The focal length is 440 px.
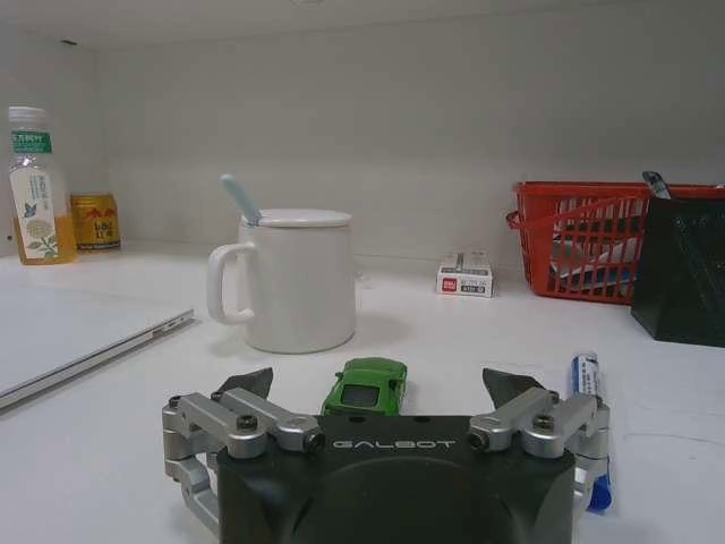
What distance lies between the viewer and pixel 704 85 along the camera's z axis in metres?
0.51

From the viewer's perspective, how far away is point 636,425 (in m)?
0.23

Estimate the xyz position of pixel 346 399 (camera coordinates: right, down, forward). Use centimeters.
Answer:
(-0.6, 6.2, 22.0)

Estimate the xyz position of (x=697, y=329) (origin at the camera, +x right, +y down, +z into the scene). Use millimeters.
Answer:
(264, 42, 341)

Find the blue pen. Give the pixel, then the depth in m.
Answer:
[586,375], 0.258 m

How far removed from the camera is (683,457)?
0.687ft

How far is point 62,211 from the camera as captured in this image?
0.60 meters

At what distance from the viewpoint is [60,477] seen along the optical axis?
0.19 meters

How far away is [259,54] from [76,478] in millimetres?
632

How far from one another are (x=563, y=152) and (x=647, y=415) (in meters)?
0.41

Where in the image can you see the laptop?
[79,346]

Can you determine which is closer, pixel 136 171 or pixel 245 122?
pixel 245 122

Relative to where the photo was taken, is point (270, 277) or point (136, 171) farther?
point (136, 171)

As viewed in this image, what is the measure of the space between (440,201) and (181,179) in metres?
0.44

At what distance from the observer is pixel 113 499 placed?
0.18m

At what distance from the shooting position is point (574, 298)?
0.46 m

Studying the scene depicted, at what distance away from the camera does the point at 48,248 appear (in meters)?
0.59

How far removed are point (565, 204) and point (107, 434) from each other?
1.402ft

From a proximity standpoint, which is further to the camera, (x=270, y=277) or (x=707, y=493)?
(x=270, y=277)
